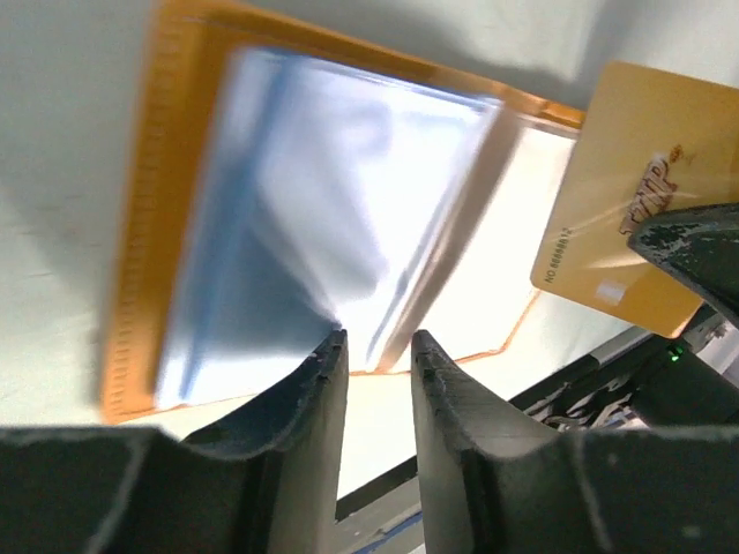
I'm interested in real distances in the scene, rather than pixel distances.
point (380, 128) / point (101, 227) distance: 6.1 centimeters
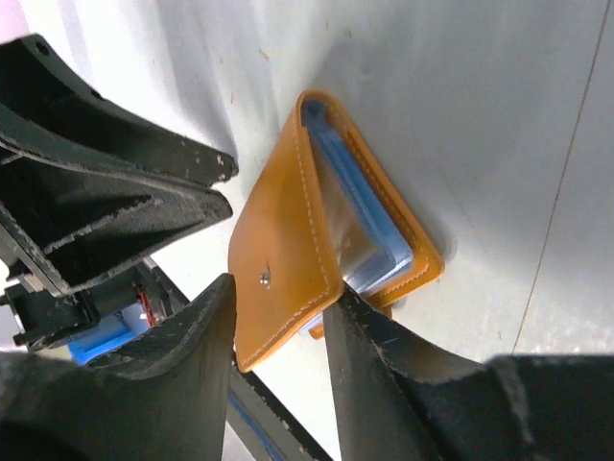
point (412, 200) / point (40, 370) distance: 12.3 centimeters
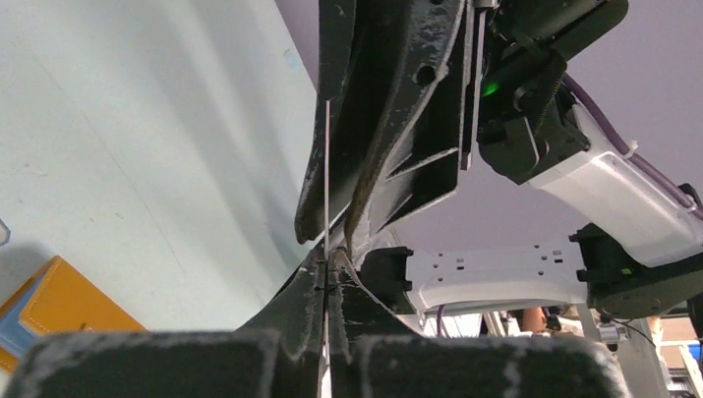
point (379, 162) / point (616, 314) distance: 40.3 centimeters
